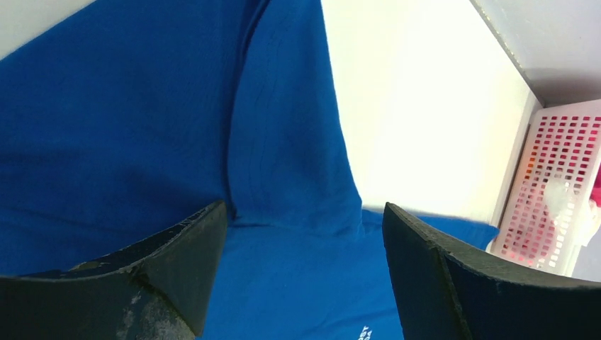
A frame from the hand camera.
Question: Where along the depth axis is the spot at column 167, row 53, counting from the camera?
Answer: About 12.3 cm.

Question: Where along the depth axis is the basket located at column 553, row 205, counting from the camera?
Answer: About 47.8 cm.

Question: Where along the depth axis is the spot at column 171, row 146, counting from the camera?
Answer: About 13.1 cm.

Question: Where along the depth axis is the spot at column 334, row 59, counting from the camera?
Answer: About 18.8 cm.

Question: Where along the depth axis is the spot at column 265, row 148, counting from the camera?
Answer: About 16.0 cm.

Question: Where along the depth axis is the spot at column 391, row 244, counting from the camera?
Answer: About 13.3 cm.

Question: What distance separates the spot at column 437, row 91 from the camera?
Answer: It's 28.5 cm away.

